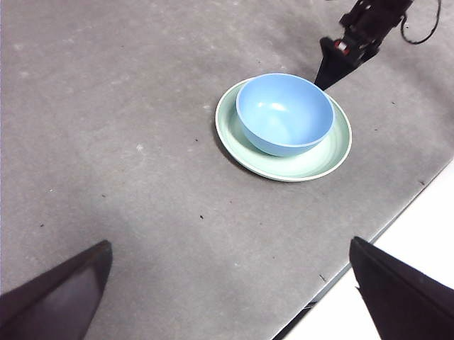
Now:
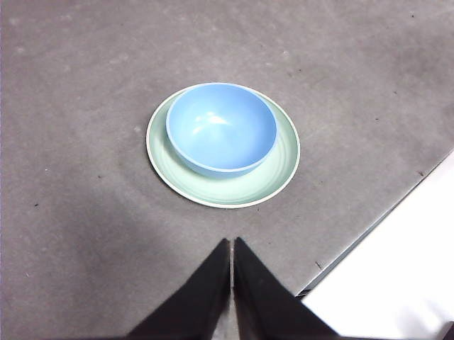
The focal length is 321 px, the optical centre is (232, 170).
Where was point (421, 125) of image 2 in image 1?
[420, 134]
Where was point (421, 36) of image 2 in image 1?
[416, 46]
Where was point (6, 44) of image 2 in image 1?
[10, 69]
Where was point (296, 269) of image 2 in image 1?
[301, 283]
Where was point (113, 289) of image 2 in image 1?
[119, 308]
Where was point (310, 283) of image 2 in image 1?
[316, 296]
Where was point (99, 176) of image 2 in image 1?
[103, 195]
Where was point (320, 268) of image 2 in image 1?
[325, 280]
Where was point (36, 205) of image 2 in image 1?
[42, 225]
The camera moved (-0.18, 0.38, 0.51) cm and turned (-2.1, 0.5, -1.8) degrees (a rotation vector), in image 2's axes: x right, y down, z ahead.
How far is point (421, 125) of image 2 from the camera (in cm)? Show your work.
Same point in image 1: (420, 134)
Lens distortion: small
Corrected for the turn = (420, 134) rotated by (2.1, -0.5, 1.8) degrees = (418, 128)
Parallax in x = 418 - 421 = -3 px, too small to triangulate
Depth by eye ≈ 51.3 cm
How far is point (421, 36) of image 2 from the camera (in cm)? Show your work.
Same point in image 1: (416, 46)
Lens distortion: small
Corrected for the turn = (416, 46) rotated by (2.1, -0.5, 1.8) degrees = (419, 39)
Parallax in y = 39 - 36 = 3 px, too small to triangulate
Depth by eye ≈ 64.7 cm
